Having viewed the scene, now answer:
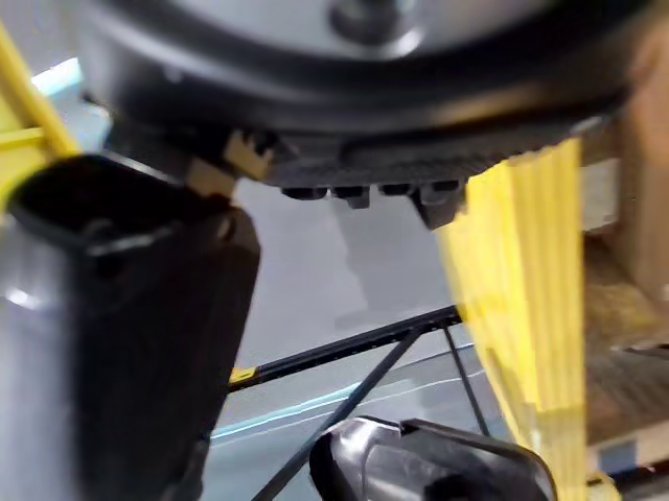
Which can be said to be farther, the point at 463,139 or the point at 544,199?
the point at 544,199

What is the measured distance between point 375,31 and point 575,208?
0.230 m

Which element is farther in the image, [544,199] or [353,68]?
[544,199]

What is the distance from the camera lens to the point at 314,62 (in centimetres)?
4.3

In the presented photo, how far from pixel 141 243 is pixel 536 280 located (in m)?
0.270

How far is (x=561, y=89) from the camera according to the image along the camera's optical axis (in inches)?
1.83

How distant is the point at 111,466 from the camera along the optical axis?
0.046 meters

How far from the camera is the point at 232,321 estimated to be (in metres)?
0.064

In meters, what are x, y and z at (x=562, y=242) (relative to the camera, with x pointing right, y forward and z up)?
(0.157, 0.226, 0.012)

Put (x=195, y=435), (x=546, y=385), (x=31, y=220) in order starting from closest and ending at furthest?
(x=31, y=220), (x=195, y=435), (x=546, y=385)

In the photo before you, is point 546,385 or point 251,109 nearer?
point 251,109

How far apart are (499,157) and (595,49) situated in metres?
0.022

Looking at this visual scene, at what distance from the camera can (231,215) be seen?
0.185ft

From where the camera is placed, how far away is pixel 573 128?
0.053 meters

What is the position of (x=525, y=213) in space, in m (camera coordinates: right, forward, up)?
(0.124, 0.214, 0.031)

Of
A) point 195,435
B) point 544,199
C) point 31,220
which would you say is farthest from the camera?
point 544,199

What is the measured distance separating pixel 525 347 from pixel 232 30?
0.326 metres

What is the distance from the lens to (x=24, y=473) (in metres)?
0.042

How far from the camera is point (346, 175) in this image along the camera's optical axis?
0.074m

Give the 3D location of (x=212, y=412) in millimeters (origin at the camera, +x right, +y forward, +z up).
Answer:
(-27, 67, -32)

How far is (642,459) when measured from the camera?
1.487 ft

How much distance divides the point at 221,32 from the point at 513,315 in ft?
0.965

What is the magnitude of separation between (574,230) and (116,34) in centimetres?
26.5
